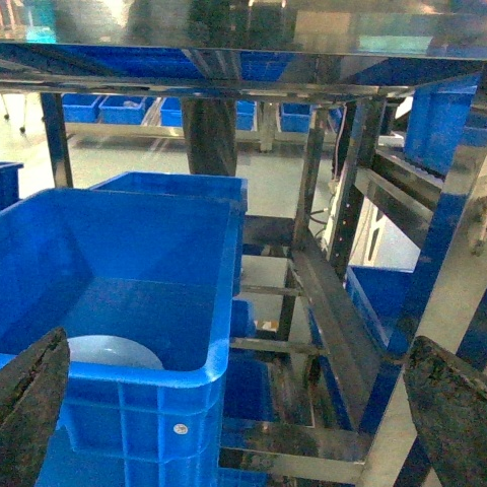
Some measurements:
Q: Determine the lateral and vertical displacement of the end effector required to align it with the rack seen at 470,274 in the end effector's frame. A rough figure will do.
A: right by 7 in / down by 3 in
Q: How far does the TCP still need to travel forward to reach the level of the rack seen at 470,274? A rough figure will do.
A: 7 in
